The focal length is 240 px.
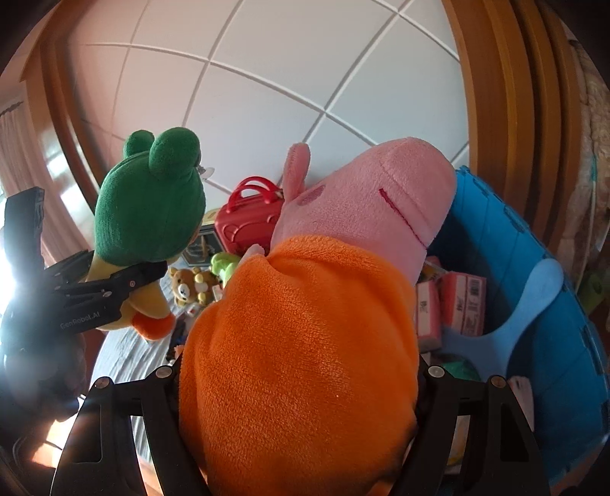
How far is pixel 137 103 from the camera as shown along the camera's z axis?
0.601m

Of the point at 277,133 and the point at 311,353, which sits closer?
the point at 311,353

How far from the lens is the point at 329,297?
0.255 feet

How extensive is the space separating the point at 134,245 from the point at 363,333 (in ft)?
0.514

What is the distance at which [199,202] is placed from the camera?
16.1 centimetres

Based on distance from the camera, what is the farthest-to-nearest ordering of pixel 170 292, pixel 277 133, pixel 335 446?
pixel 170 292 > pixel 277 133 > pixel 335 446

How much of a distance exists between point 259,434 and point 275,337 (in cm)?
3.1

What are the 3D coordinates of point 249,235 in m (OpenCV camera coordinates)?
(-0.160, -0.079, 0.718)

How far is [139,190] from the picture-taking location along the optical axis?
12.6 cm

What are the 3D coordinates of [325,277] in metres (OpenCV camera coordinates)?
(0.009, 0.006, 0.083)

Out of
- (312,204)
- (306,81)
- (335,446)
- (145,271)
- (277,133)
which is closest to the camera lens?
(335,446)

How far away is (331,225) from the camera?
0.099 metres

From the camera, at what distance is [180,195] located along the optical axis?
14.3 cm

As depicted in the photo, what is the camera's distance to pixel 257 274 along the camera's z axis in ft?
0.292

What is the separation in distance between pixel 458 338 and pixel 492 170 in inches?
21.25

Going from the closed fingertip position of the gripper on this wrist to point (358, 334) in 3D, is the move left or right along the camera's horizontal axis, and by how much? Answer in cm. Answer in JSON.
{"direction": "right", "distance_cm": 1.7}

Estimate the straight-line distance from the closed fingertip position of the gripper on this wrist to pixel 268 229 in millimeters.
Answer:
587

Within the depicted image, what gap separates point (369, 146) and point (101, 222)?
0.708m

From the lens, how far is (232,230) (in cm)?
71.5

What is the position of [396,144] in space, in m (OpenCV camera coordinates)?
(0.049, -0.060, 0.103)

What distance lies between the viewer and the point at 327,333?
69 mm

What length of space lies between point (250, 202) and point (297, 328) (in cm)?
68.2

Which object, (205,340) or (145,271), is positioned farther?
(145,271)

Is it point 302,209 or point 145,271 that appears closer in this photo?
point 302,209

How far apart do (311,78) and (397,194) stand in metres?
0.659

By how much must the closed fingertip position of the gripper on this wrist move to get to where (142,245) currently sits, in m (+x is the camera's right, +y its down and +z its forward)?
(-0.113, -0.047, 0.009)

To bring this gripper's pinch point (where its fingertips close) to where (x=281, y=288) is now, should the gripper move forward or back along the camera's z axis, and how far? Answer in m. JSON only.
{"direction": "back", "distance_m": 0.047}
